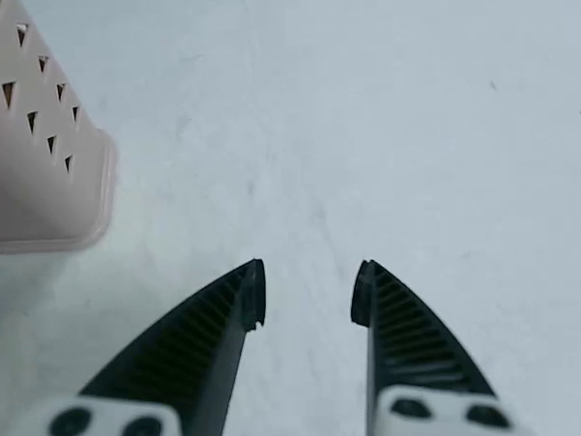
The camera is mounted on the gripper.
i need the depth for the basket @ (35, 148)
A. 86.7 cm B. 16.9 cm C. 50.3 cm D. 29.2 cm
B

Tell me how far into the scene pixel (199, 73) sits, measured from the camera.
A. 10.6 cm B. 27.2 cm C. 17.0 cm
B

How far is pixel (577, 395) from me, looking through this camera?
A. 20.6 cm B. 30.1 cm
A

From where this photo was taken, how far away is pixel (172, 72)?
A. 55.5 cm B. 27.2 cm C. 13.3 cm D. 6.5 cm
B

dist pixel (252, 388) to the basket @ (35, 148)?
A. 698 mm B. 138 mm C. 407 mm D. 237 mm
B

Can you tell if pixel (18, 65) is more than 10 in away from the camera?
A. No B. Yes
A

